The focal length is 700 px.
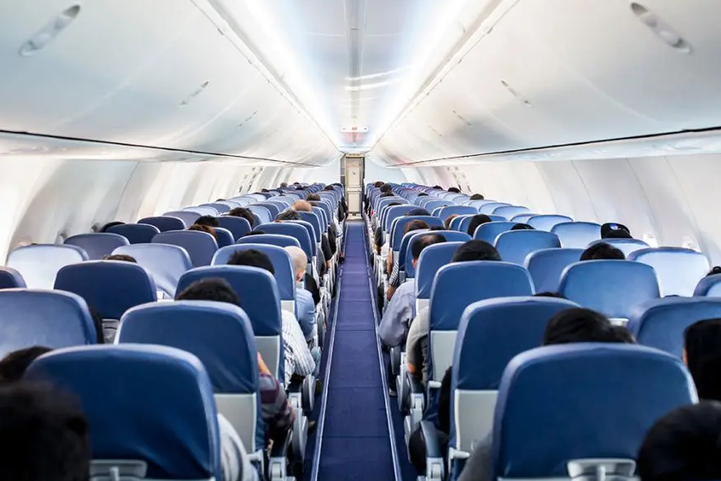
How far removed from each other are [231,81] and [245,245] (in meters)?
2.14

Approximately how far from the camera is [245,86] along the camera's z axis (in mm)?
7591

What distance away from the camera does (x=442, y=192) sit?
19.1 meters

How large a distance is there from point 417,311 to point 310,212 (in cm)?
556

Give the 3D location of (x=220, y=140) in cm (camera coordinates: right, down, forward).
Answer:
(-204, -146, 1015)

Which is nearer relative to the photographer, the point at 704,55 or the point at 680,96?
the point at 704,55

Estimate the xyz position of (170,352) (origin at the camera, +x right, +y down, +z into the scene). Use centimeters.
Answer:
(-56, 33, 204)

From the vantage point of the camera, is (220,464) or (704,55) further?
(704,55)

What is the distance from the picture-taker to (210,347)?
2.95 meters

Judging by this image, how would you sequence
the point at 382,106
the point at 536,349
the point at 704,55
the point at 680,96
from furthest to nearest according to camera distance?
the point at 382,106
the point at 680,96
the point at 704,55
the point at 536,349

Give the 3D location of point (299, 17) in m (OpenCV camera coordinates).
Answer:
(-0.53, -1.95, 6.06)

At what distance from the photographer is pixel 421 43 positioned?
7372 mm

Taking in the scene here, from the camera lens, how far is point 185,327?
113 inches

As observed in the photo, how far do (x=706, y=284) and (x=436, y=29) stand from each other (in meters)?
3.83

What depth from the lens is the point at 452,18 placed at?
20.7 feet

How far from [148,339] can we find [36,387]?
1.46 metres

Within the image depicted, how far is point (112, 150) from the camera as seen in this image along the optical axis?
6837mm

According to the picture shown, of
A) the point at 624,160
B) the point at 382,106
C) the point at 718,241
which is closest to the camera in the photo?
the point at 718,241

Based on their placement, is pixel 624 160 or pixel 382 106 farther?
pixel 382 106

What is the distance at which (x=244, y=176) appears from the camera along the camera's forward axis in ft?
75.6

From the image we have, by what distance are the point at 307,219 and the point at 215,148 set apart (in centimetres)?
199

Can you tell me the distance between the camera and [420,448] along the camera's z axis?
395 centimetres

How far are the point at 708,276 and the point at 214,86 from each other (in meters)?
4.62
